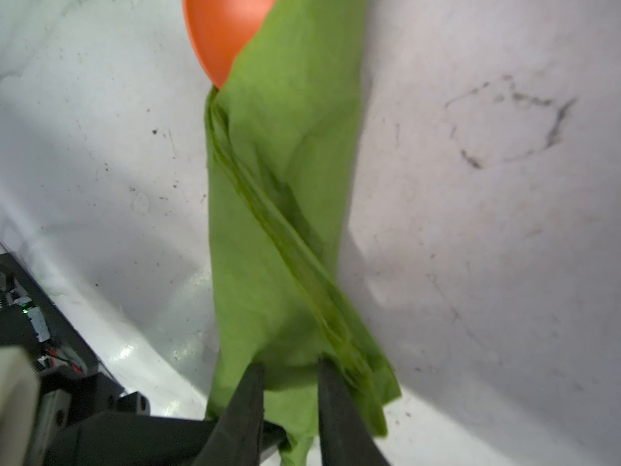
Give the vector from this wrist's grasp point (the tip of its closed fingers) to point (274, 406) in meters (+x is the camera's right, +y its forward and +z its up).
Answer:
(-0.005, 0.011, -0.017)

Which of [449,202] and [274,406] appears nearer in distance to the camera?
[449,202]

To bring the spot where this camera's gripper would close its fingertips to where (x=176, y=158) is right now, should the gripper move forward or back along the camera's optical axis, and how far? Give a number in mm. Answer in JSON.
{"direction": "forward", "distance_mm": 26}

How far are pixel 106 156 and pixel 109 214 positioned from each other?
36mm

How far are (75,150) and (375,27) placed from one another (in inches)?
7.73

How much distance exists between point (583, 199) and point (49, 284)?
1.240 ft

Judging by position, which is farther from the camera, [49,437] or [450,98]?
[49,437]

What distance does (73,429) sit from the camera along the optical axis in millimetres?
93

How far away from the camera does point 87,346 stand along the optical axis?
0.794 ft

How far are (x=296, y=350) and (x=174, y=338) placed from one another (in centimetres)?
11.3

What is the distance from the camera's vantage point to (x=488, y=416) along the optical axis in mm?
91

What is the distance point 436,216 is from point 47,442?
16.1cm

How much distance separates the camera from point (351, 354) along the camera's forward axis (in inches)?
3.53

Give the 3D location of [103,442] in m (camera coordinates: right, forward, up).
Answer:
(-0.078, 0.093, -0.073)

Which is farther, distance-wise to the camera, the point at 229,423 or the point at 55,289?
the point at 55,289

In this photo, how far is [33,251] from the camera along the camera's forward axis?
0.24m

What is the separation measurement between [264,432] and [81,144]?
190mm

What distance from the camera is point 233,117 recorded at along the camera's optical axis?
0.08 m

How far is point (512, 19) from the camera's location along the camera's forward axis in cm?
6.3

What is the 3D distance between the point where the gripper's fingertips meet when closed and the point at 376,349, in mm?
34

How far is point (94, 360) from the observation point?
0.24 m

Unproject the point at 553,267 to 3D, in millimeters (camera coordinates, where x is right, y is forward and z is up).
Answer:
(62, 74, -8)

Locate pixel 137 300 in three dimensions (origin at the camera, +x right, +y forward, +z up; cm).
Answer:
(-12.0, 17.2, -4.4)

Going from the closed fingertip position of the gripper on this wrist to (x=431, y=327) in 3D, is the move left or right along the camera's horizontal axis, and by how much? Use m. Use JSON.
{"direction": "right", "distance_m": 0.049}

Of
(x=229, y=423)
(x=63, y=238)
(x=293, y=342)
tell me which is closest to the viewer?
(x=229, y=423)

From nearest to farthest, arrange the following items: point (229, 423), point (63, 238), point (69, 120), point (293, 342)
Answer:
point (229, 423), point (293, 342), point (69, 120), point (63, 238)

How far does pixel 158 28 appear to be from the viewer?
106 millimetres
